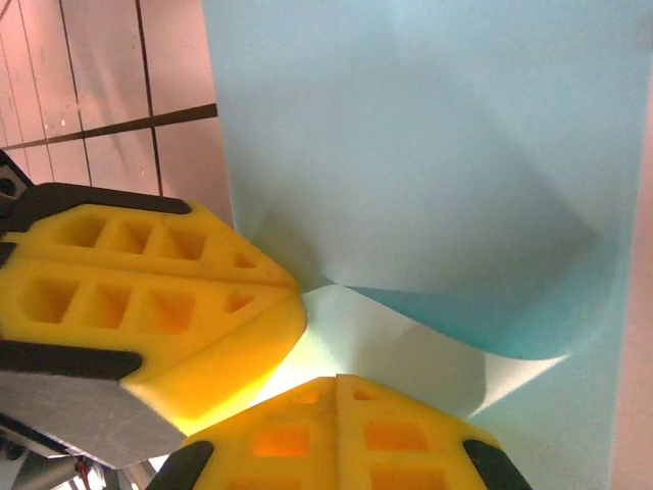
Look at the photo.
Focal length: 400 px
**Question:** Camera distance of the point at (395, 370)?
**Answer:** 0.087 meters

**Question:** Camera distance of the point at (220, 408)?
**Answer:** 0.090 meters

**Question:** Camera distance of the point at (210, 157)?
**Answer:** 0.127 meters

**Question:** Camera distance of the point at (468, 195)?
**Answer:** 0.068 meters

